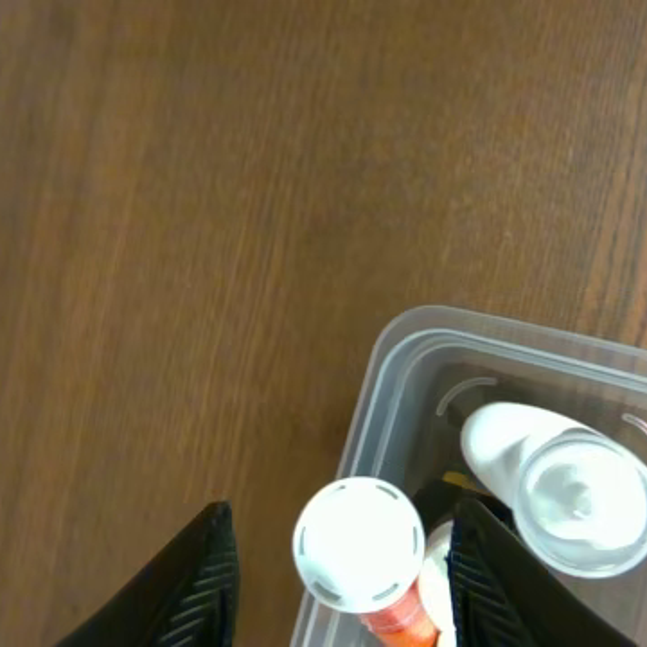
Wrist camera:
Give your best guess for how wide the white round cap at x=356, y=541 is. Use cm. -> 3.3
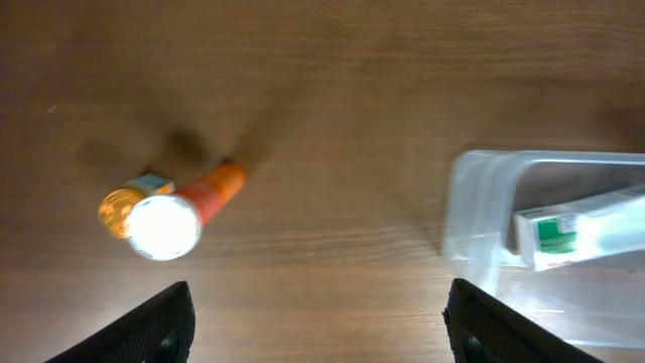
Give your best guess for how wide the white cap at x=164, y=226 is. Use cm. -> 3.5
